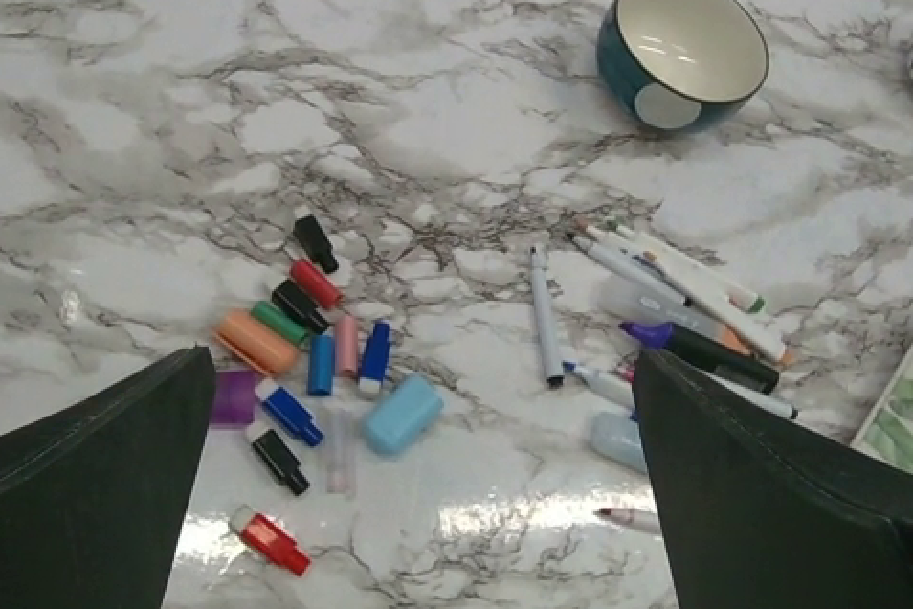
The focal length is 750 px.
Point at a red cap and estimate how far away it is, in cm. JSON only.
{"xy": [303, 272], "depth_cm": 40.3}
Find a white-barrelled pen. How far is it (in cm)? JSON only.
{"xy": [546, 320], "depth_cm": 43.2}
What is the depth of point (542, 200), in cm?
47.8
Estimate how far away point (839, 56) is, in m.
0.62
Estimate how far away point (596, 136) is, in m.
0.51
